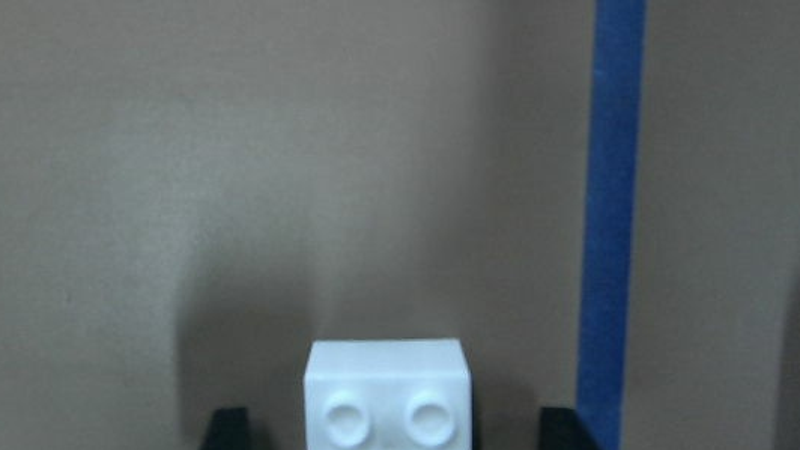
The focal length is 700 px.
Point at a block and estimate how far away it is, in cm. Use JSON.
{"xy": [387, 402], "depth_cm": 13.8}
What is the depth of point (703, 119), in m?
0.151
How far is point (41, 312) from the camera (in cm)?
16.3
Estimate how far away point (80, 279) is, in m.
0.161
